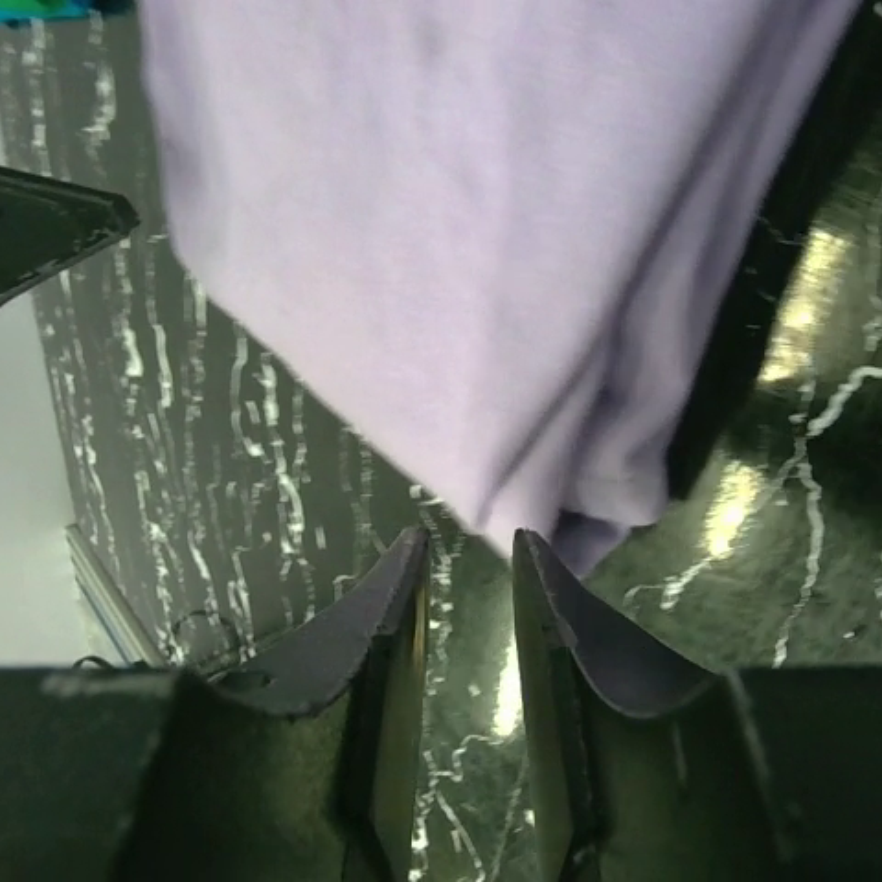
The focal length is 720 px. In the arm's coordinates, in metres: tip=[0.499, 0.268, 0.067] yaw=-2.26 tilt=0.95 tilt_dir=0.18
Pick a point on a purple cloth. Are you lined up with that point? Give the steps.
Purple cloth: at (476, 210)
Where the gripper would land if it went straight down: (542, 512)
Gap right in the image: about -0.012 m
Gap up in the image: about 0.065 m
Image right, in the arm's axes = (cos(yaw), sin(yaw)) = (cos(-2.26), sin(-2.26)) = (-0.636, -0.772)
Image up, in the arm's axes = (-sin(yaw), cos(yaw)) = (0.772, -0.636)
Move = gap right * image right + gap up * image up = -0.012 * (-0.636, -0.772) + 0.065 * (0.772, -0.636) = (0.058, -0.032) m
New position = tip + move = (0.499, 0.268) + (0.058, -0.032) = (0.557, 0.236) m
Length of the move = sqrt(0.058^2 + (-0.032)^2) = 0.066 m
Lined up (within 0.02 m)? 0.066 >= 0.02, so no
